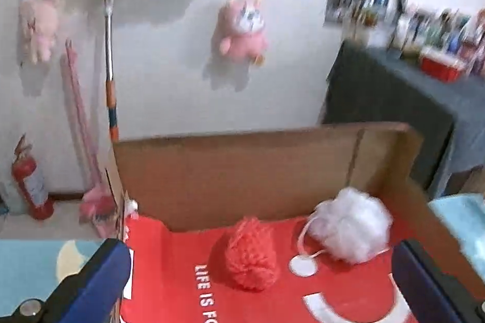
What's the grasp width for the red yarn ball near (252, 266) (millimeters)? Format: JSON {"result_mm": 53}
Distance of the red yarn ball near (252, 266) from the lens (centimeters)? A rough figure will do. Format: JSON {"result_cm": 31}
